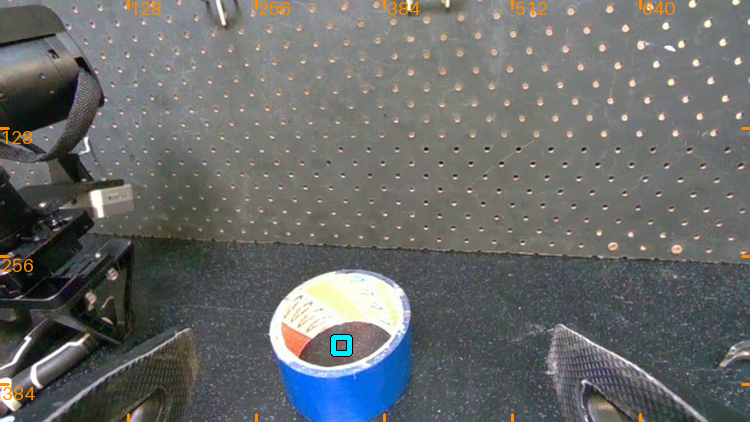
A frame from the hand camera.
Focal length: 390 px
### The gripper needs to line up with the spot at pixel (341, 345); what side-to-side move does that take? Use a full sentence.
The side offset from the fingertips to the spot at pixel (341, 345) works out to 26 millimeters left.

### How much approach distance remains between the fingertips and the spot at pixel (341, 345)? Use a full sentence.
The approach depth from the fingertips to the spot at pixel (341, 345) is about 134 millimeters.

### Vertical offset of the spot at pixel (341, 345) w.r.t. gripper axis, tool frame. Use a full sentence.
The up/down move of the end effector in its own frame that lines it up with the spot at pixel (341, 345) is 149 millimeters down.

